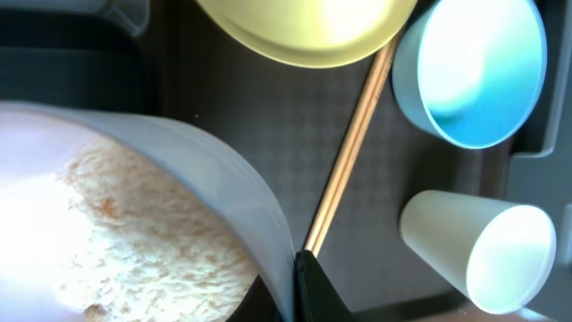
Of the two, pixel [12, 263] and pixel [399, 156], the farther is pixel [399, 156].
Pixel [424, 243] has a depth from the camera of 227 mm.
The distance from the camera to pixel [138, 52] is 184 mm.
